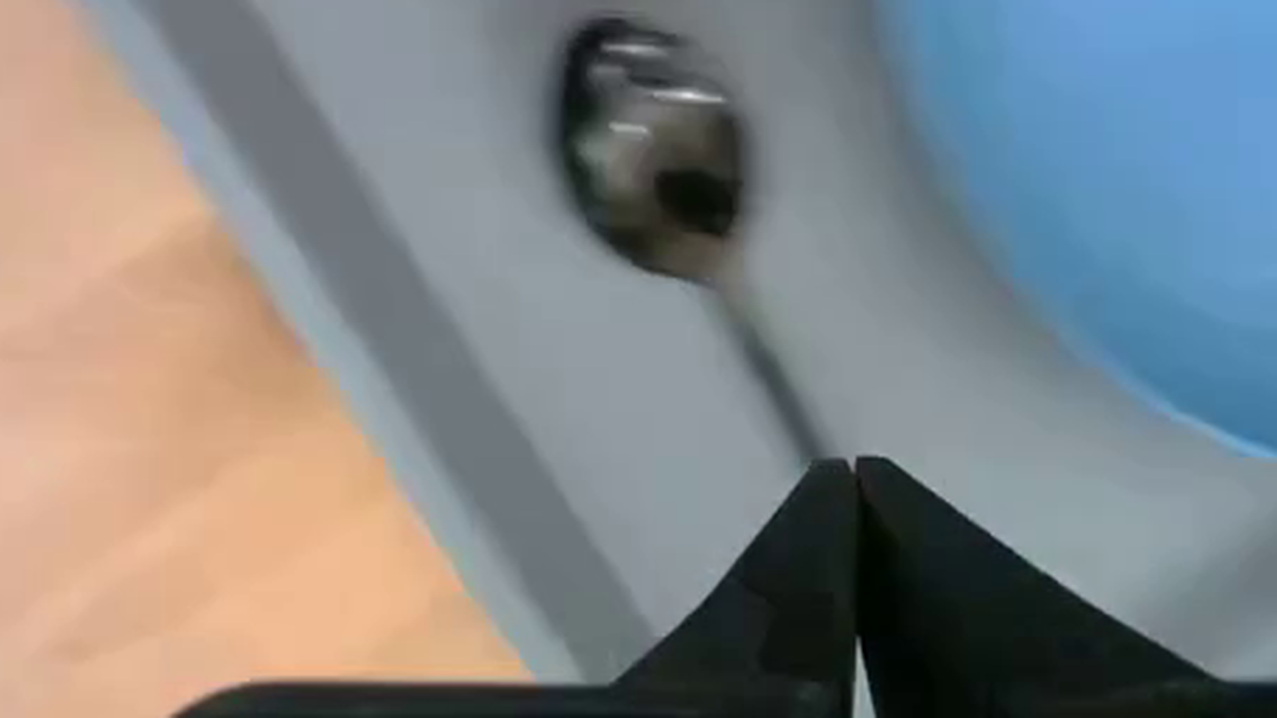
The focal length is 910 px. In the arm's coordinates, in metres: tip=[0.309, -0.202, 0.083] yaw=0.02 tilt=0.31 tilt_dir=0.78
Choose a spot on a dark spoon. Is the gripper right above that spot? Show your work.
Dark spoon: pixel (652, 147)
Going straight down, the gripper lands at: (704, 373)
Error right in the image ≈ -0.011 m
Error up in the image ≈ 0.048 m
Image right, in the arm's axes = (cos(yaw), sin(yaw)) = (cos(0.02), sin(0.02)) = (1.000, 0.020)
Image up, in the arm's axes = (-sin(yaw), cos(yaw)) = (-0.020, 1.000)
Move = error right × image right + error up × image up = -0.011 × (1.000, 0.020) + 0.048 × (-0.020, 1.000) = (-0.012, 0.048) m
Goal = tip + move = (0.309, -0.202) + (-0.012, 0.048) = (0.297, -0.154) m
Length of the move = √((-0.012)² + 0.048²) = 0.049 m
Lined up (within 0.02 m)? 0.049 ≥ 0.02, so no
